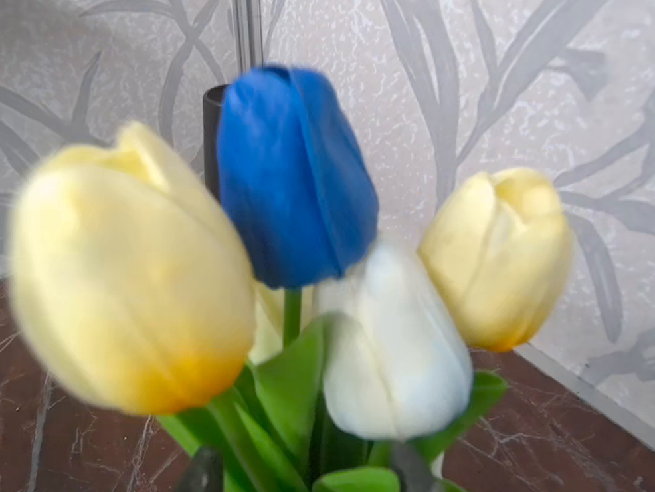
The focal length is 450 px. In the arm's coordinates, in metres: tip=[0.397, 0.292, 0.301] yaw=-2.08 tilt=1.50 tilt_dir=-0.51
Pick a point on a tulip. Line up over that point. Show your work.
Tulip: at (495, 250)
Going straight down, the gripper lands: below the image
Error right in the image ≈ 0.045 m
Error up in the image ≈ 0.025 m
Image right, in the arm's axes = (cos(yaw), sin(yaw)) = (cos(-2.08), sin(-2.08)) = (-0.487, -0.873)
Image up, in the arm's axes = (-sin(yaw), cos(yaw)) = (0.873, -0.487)
Move = error right × image right + error up × image up = 0.045 × (-0.487, -0.873) + 0.025 × (0.873, -0.487) = (0.000, -0.051) m
Goal = tip + move = (0.397, 0.292) + (0.000, -0.051) = (0.397, 0.241) m
Length of the move = √(0.000² + (-0.051)²) = 0.051 m
Lined up before moving (within 0.02 m)? 0.051 ≥ 0.02, so no
